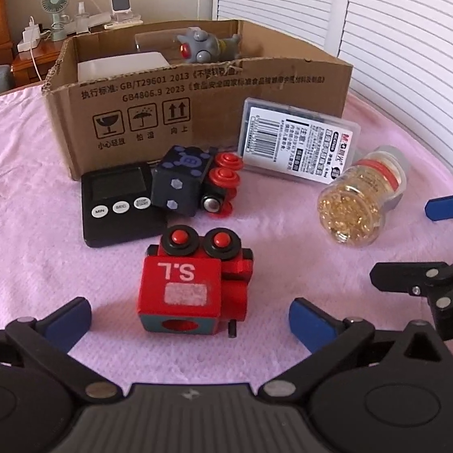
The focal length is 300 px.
If a robot asked for the item further right, in the camera's view, chose wrongly, which did it take, the red toy train or the black timer?
The black timer.

If a scanner bar swept this photo starting at its right side, which would it pass over later, the red toy train or the black timer?
The black timer.

